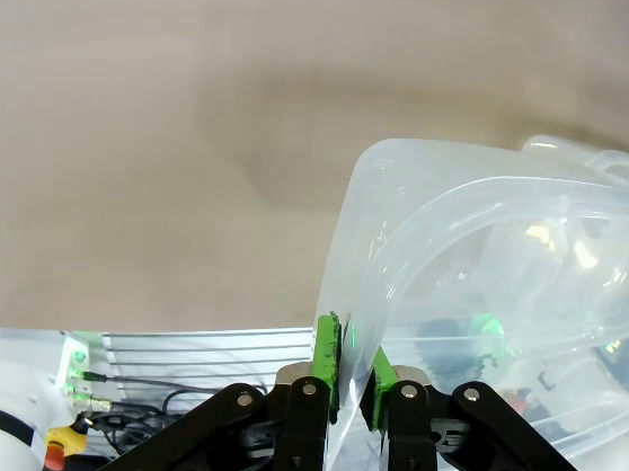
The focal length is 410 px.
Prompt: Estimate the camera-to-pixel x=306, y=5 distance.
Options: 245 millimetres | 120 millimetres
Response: 245 millimetres

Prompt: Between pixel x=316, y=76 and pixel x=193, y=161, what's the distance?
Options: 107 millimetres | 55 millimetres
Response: 107 millimetres

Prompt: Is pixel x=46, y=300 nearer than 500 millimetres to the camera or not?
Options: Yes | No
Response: Yes

